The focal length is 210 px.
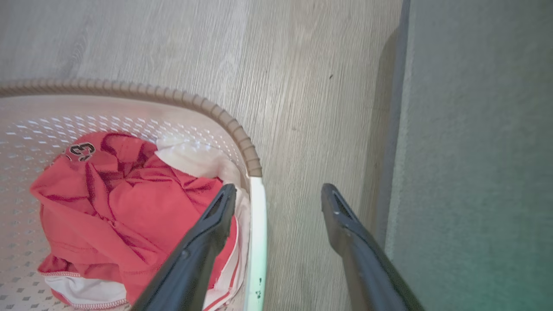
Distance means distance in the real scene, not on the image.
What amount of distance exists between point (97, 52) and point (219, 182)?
1.016 ft

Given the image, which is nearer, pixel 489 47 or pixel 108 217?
pixel 489 47

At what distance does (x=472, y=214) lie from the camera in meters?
0.103

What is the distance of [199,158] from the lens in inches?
9.31

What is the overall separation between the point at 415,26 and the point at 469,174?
13.4cm

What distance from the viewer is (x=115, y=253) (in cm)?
19.9

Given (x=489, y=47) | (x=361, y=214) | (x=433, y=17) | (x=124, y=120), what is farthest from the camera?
(x=361, y=214)

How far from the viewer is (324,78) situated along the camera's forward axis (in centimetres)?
32.5

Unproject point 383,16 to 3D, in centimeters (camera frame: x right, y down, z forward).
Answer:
(17.6, -22.3, 34.0)

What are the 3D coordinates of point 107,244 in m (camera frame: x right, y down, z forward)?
(-0.163, 0.089, 0.200)

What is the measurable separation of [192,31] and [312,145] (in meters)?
0.265

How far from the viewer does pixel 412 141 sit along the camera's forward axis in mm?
156

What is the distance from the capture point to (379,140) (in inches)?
12.13

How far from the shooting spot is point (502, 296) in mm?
83

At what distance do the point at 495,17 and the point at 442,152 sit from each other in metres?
0.075

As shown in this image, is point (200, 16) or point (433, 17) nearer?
point (433, 17)

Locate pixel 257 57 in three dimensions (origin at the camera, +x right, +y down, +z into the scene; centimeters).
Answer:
(-2.9, -15.0, 33.1)

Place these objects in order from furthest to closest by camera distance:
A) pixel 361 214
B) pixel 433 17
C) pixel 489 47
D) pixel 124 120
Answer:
pixel 361 214 → pixel 124 120 → pixel 433 17 → pixel 489 47

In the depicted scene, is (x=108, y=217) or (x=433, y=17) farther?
(x=108, y=217)

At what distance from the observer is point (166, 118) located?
20.9 centimetres

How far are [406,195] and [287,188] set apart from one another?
0.169 meters

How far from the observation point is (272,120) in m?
0.317

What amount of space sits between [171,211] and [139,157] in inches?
3.04
